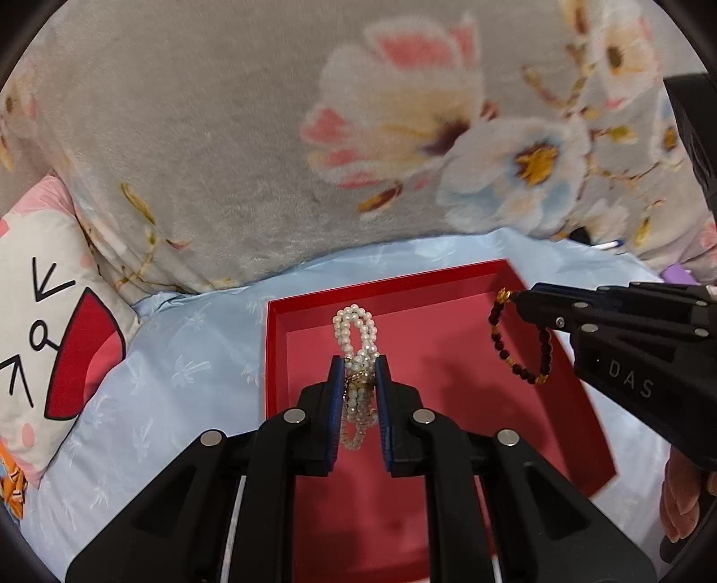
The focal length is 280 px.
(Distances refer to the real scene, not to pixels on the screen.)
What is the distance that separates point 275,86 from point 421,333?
0.881ft

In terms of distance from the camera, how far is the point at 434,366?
23.9 cm

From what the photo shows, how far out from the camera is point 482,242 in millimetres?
337

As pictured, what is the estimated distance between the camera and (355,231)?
329mm

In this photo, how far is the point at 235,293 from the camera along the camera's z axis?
0.346 m

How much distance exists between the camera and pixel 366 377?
0.114 m

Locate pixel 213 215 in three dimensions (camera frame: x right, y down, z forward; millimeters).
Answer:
(-168, -87, 278)

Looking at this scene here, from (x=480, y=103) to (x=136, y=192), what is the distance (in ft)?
1.262

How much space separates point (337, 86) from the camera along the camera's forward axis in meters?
0.190

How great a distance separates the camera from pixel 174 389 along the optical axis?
0.750ft

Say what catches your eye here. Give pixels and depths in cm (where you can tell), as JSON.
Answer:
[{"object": "dark bracelet", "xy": [520, 350]}, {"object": "open red box", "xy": [448, 296], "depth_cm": 28.1}, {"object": "white pearl bracelet", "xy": [356, 325]}, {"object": "grey floral blanket", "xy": [359, 135], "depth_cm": 23.1}, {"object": "cat-face pillow", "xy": [45, 337]}]

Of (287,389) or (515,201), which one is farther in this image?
(515,201)

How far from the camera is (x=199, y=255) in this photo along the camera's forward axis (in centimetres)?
31.7

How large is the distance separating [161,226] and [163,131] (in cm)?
12.8

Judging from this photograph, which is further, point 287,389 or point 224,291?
point 224,291

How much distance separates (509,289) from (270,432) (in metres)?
0.265

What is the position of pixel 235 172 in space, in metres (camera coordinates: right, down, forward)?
(-0.126, -0.121, 0.244)

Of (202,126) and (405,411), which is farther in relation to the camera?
(202,126)
